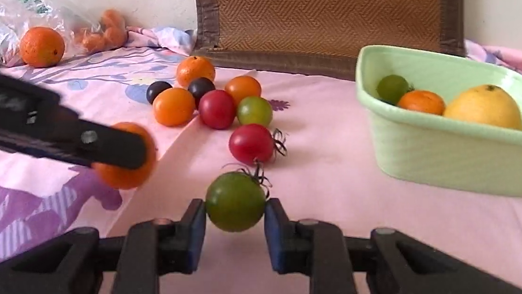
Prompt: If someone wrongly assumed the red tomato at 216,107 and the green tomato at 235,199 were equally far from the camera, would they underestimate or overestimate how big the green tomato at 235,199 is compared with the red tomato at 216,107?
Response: overestimate

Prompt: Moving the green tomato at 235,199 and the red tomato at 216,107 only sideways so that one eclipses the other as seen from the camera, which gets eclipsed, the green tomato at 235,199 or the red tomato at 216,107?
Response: the red tomato

